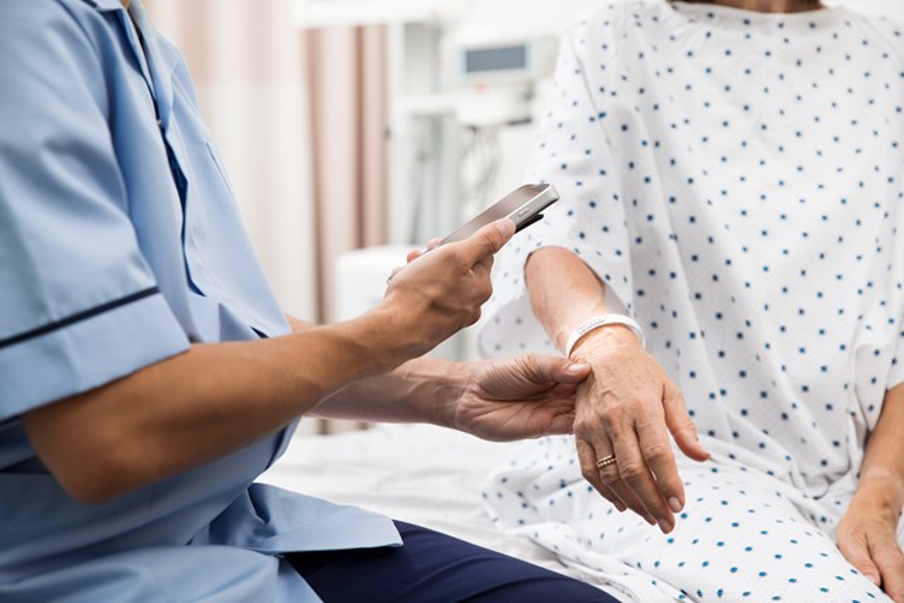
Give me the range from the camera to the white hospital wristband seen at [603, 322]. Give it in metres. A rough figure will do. 1.45 m
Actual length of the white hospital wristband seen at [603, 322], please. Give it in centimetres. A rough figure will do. 7 cm
